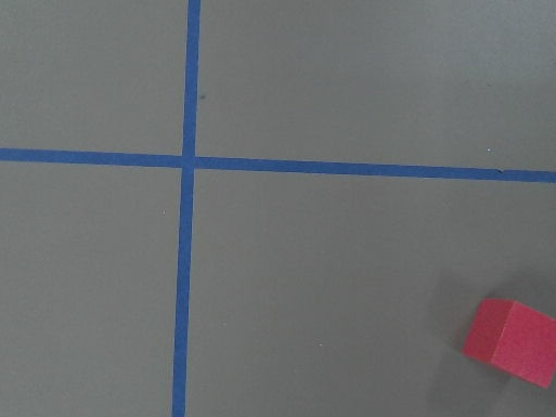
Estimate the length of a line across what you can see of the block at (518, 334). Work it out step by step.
Actual span: about 5.1 cm
Endpoints: (504, 370), (530, 308)
Span in pixels = sqrt((530 - 504)^2 + (370 - 308)^2) = 67 px
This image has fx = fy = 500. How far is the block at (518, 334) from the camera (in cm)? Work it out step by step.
Distance from the camera = focal length * actual span / span in pixels = 500 * 5.1 / 67 = 38.1 cm
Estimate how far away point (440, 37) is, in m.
0.448
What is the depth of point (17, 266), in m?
0.393
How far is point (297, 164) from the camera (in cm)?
42.4
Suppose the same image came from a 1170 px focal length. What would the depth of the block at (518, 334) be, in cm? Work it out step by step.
Distance from the camera = focal length * actual span / span in pixels = 1170 * 5.1 / 67 = 89.1 cm
